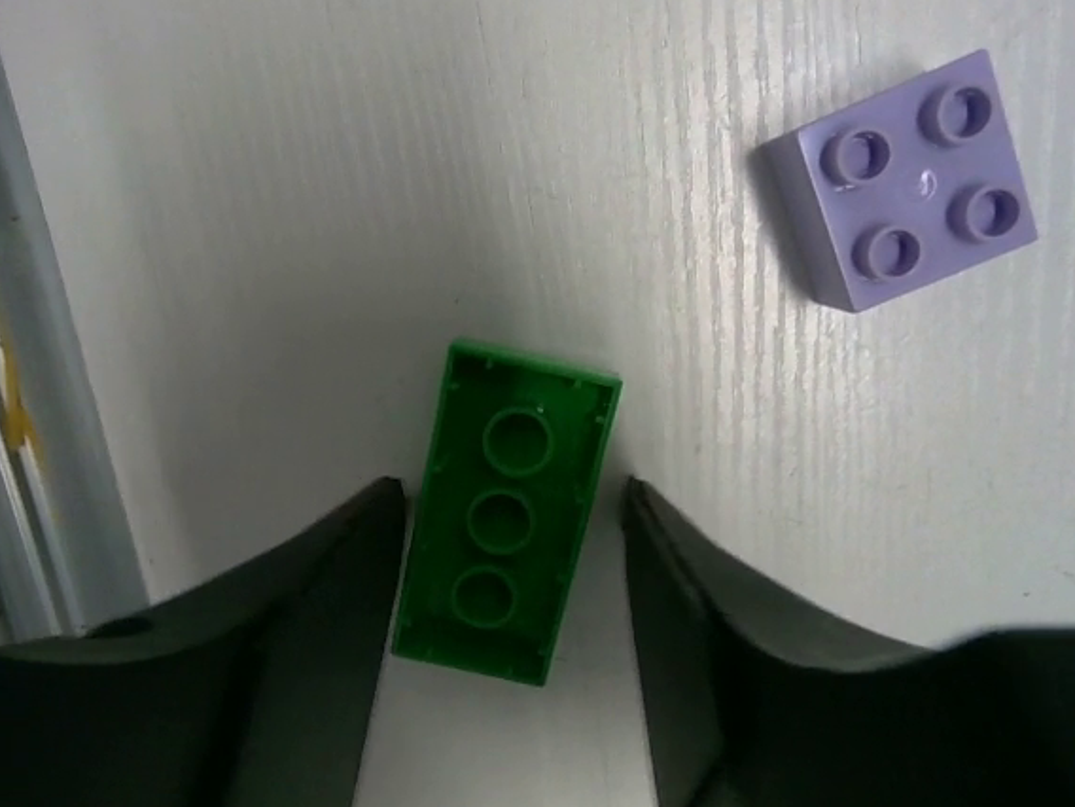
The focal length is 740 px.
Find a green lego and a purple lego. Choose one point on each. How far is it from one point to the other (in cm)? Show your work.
Green lego: pixel (525, 421), depth: about 13.7 cm
Purple lego: pixel (903, 190), depth: about 11.7 cm
Offset in the image plane: about 7.1 cm
Depth offset = 13.7 - 11.7 = 2.0 cm
Straight-line distance = sqrt(offset in the image plane^2 + depth offset^2) = sqrt(7.1^2 + 2.0^2) = 7.4 cm
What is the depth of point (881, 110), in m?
0.114
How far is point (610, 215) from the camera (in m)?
0.136
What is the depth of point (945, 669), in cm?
3.7
